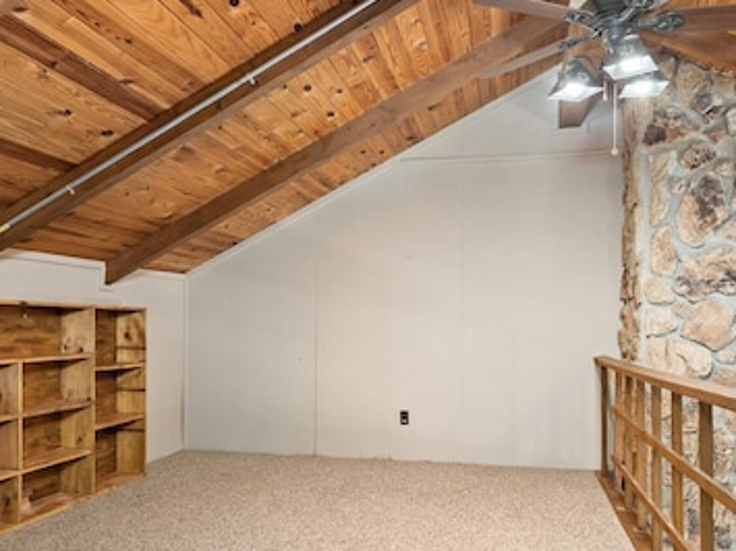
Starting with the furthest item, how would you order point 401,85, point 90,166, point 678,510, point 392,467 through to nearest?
point 392,467 → point 401,85 → point 90,166 → point 678,510

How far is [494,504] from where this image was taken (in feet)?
11.6

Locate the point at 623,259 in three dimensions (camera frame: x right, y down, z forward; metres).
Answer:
(1.77, -0.09, 4.43)

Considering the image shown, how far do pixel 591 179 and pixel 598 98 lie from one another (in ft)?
1.81

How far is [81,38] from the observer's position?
7.52ft

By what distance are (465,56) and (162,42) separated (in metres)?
1.73

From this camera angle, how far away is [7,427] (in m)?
3.25

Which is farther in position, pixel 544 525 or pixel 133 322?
pixel 133 322

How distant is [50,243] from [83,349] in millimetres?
655

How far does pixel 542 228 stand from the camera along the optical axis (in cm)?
462

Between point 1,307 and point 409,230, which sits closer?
point 1,307

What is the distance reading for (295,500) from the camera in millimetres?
3636

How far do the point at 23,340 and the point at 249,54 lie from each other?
2156 millimetres

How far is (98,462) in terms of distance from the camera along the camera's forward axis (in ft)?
13.8

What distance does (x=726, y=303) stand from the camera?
350 centimetres

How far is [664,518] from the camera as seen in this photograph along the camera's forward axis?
2437 millimetres

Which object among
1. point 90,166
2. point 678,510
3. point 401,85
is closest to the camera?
point 678,510

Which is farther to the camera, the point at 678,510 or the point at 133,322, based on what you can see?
the point at 133,322

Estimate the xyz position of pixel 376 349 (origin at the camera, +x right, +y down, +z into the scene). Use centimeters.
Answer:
(6, 58, 483)

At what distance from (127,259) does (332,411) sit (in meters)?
1.88

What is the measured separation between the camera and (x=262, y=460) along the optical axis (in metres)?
4.70

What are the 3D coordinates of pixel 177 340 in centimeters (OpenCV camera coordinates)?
(-156, 55, 510)

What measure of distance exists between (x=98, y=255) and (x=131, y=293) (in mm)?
448
